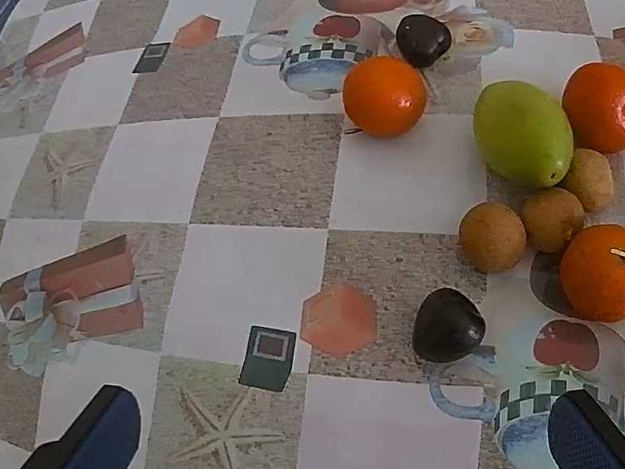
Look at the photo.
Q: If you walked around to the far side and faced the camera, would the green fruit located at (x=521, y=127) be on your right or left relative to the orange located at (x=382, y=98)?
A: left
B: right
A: A: left
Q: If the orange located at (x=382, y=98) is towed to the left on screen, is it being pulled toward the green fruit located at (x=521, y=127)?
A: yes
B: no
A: B: no
